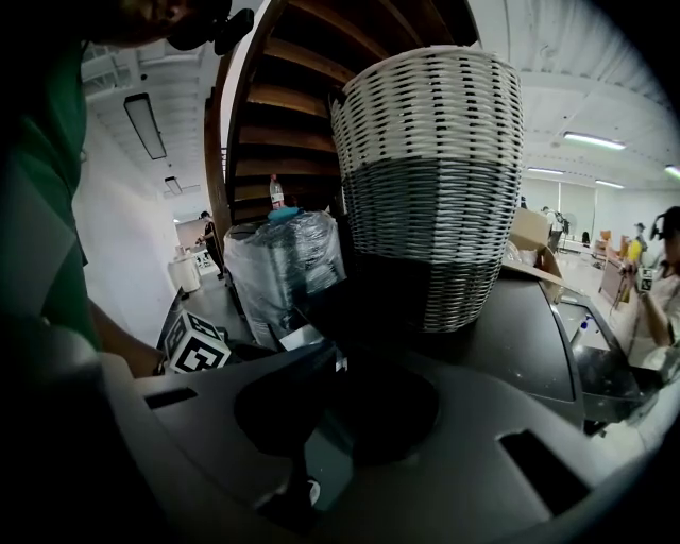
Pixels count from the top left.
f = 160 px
Input: How far back from the lens is point (218, 194)?
Output: 1135 mm from the camera.
Input: How far back from the lens is point (196, 303)?
Output: 2389 mm from the camera.
Input: How far back from the lens is point (335, 265)?
Output: 912 mm from the camera.
Input: How far back from the lens is point (483, 273)?
Output: 208 mm from the camera.
